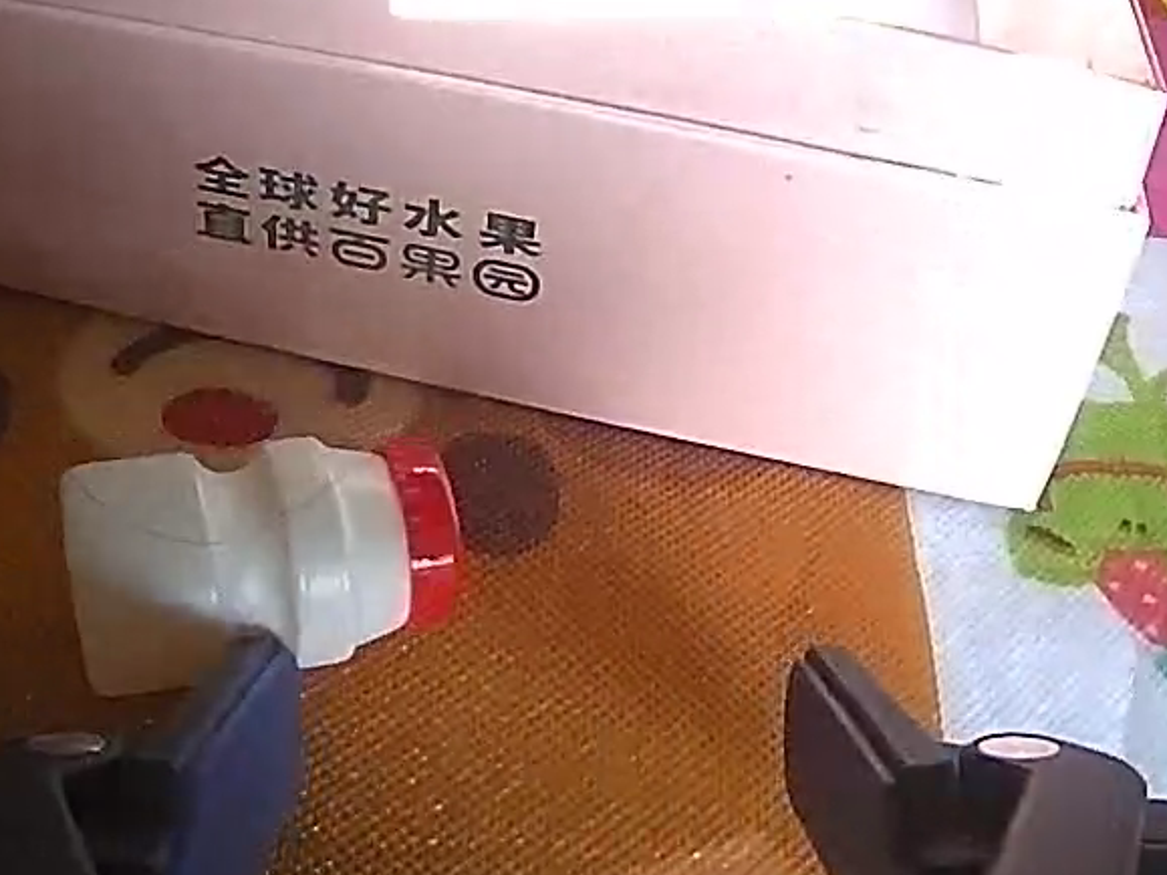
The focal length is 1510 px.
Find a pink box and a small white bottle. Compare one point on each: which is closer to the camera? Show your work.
Pink box: pixel (452, 246), depth ≈ 20.2 cm
Small white bottle: pixel (254, 561), depth ≈ 14.6 cm
Compare the depths: 14.6 < 20.2
Closer: small white bottle
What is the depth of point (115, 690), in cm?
15.7
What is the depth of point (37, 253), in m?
0.219
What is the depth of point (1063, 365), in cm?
19.3
